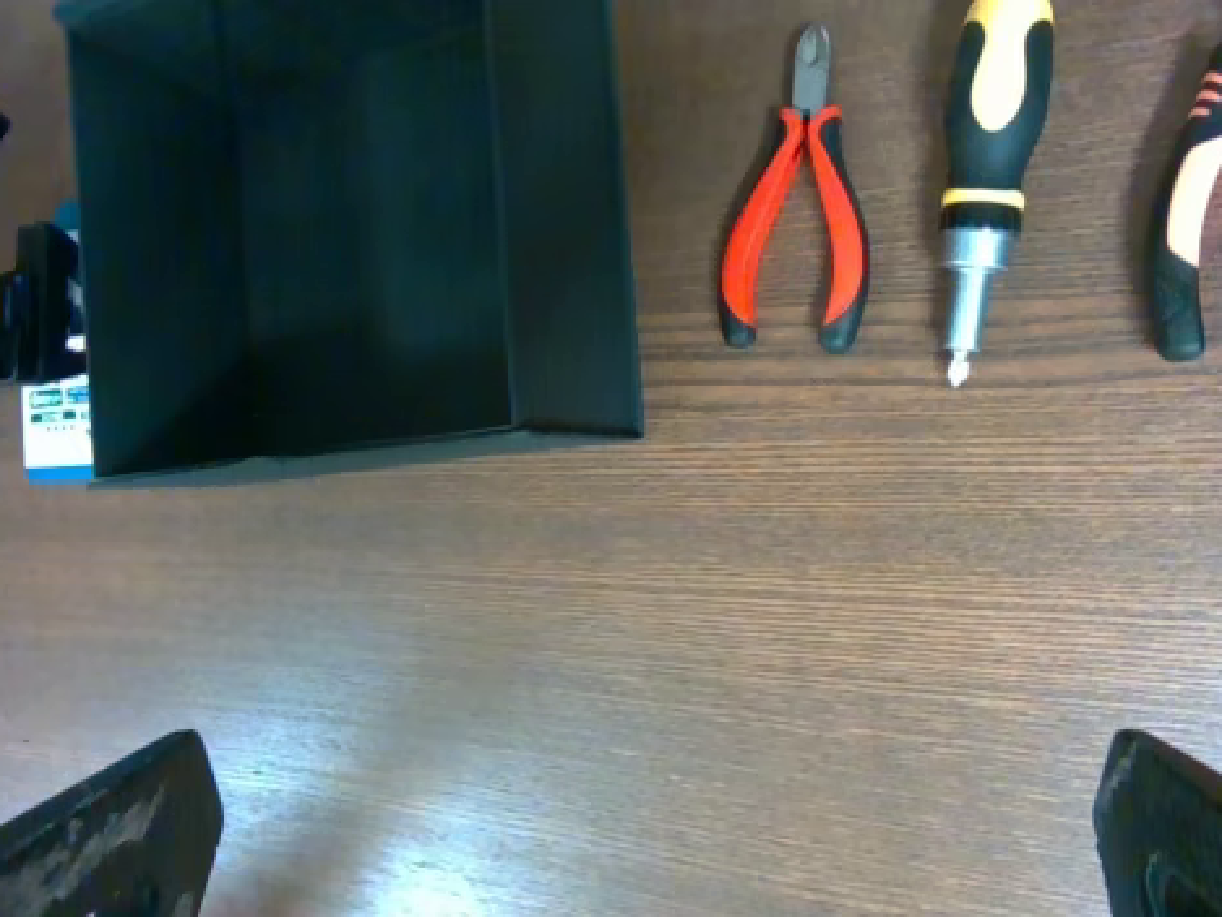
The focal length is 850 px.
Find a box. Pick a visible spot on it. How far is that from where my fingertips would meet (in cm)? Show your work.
Where the fingertips would meet: pixel (665, 777), depth ≈ 9.5 cm
Box: pixel (358, 282), depth ≈ 37.4 cm
Forward = object depth - fingertip depth = 37.4 - 9.5 = 27.9 cm
Right of the fingertips ≈ -13.7 cm
Down from the fingertips ≈ -11.6 cm
Straight-line distance = sqrt(forward^2 + right^2 + down^2) = sqrt(27.9^2 + (-13.7)^2 + (-11.6)^2) = 33.2 cm
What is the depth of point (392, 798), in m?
0.367
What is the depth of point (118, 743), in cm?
43.5
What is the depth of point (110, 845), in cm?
7.1
